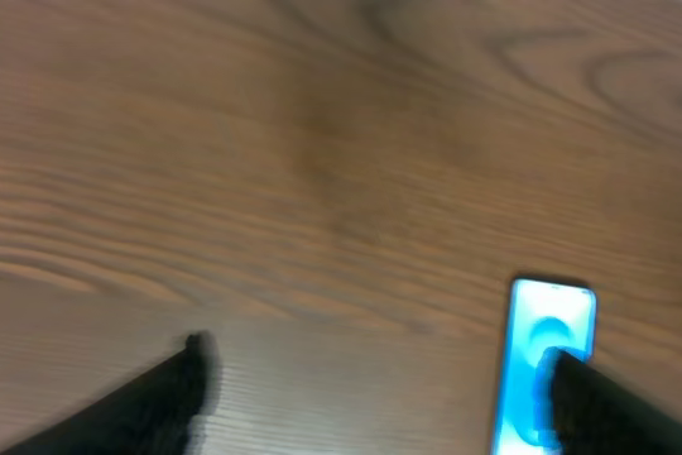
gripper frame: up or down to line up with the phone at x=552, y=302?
Move the gripper down.
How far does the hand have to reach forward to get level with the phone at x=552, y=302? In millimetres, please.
Approximately 205 millimetres.
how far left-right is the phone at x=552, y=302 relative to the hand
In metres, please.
My estimate is 0.145 metres to the right.
